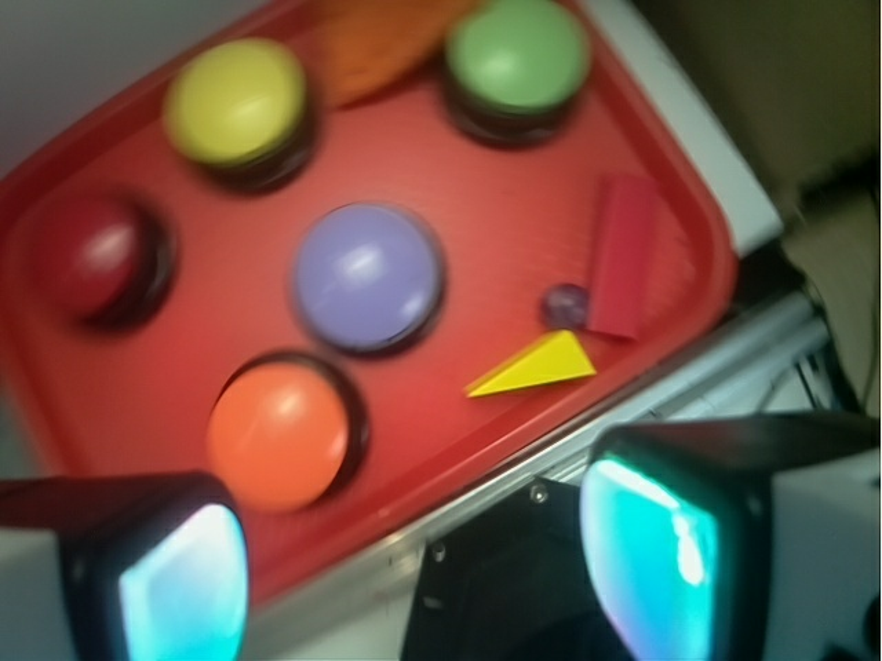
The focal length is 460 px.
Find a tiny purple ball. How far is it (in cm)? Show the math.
Position in the image: (562, 303)
Edges: (542, 304), (587, 309)
Size in pixels = √((587 − 542)² + (309 − 304)²) = 45 px
Real size ≈ 2.4 cm
Distance = focal length × real size / size in pixels = 460 × 2.4 / 45 = 24.5 cm
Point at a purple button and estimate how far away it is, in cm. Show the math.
Position in the image: (368, 274)
Edges: (292, 279), (443, 279)
Size in pixels = 443 − 292 = 151 px
Real size ≈ 7.9 cm
Distance = focal length × real size / size in pixels = 460 × 7.9 / 151 = 24.1 cm
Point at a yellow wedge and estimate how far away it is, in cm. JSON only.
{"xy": [534, 368], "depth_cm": 23.1}
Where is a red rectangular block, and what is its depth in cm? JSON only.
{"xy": [624, 255], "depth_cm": 25.0}
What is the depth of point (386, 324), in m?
0.23
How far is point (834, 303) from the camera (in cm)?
23.4
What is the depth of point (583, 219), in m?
0.27
